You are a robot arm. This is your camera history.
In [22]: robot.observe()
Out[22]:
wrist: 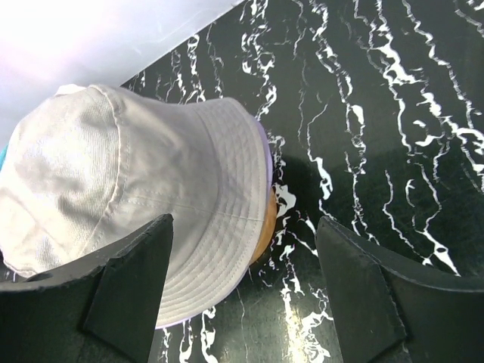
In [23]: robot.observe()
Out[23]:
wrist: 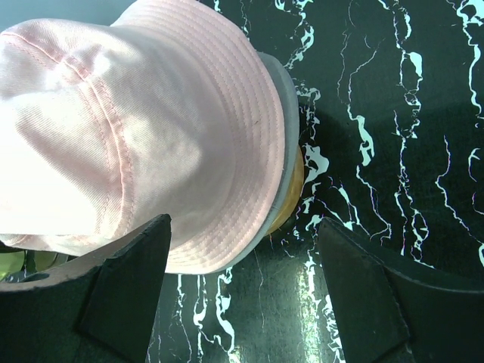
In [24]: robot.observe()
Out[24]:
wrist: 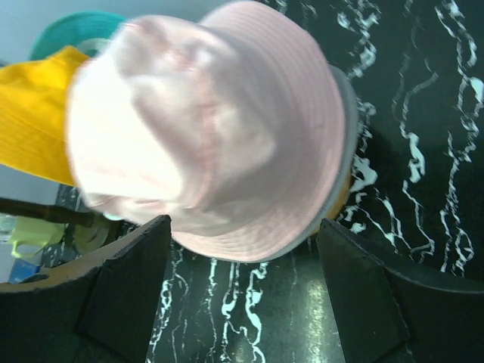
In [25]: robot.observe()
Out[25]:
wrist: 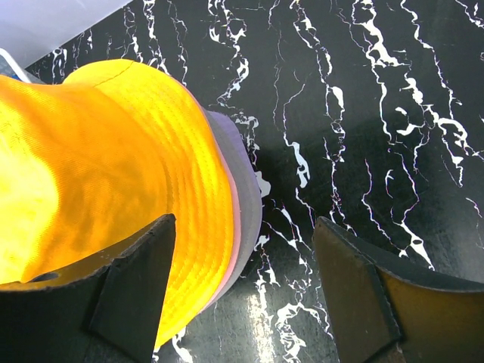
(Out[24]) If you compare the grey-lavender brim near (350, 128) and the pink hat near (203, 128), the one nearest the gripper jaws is the pink hat.
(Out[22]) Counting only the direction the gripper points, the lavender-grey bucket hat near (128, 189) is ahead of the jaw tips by four centimetres.
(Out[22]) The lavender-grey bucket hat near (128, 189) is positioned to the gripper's left.
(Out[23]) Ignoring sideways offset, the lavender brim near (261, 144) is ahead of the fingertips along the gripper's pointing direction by nine centimetres.
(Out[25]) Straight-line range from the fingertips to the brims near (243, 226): nine centimetres.
